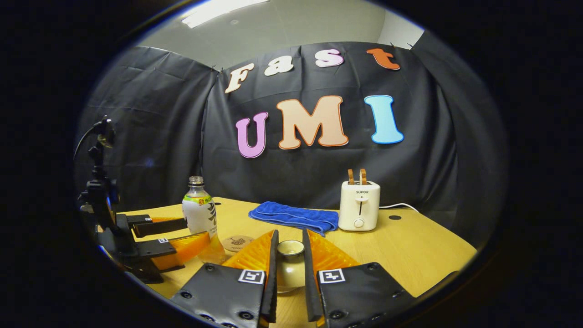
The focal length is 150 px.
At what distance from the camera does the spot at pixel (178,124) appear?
About 940 mm.
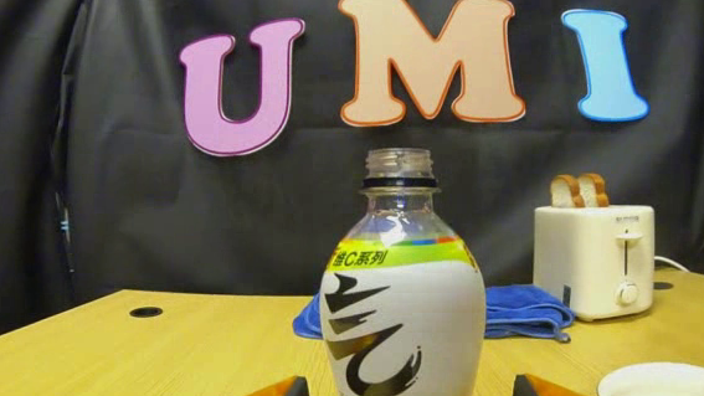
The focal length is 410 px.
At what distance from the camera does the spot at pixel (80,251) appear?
About 653 mm.
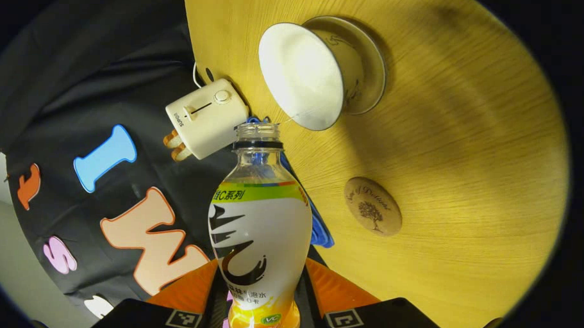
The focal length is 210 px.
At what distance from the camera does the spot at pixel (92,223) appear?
About 444 mm.
